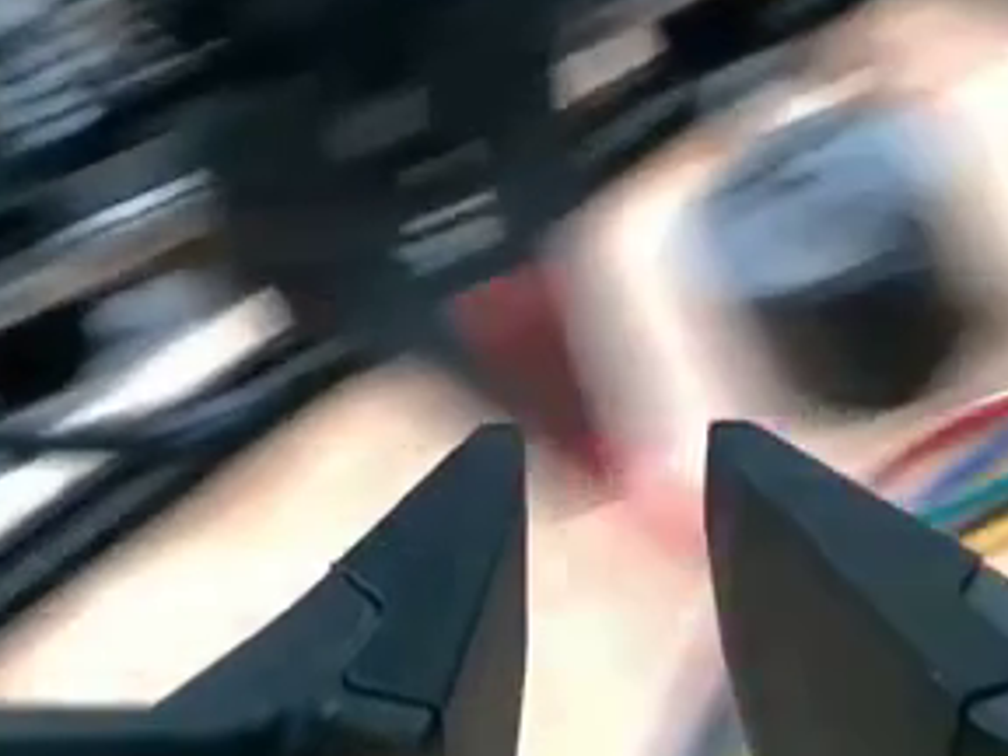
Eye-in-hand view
Query: At what distance from the camera does the small black spool appear?
Result: 41.0cm
Query: Before I go further, how long is the small black spool?
Result: 11.6cm
Query: Jaw opening for the small black spool?
Result: 7.6cm
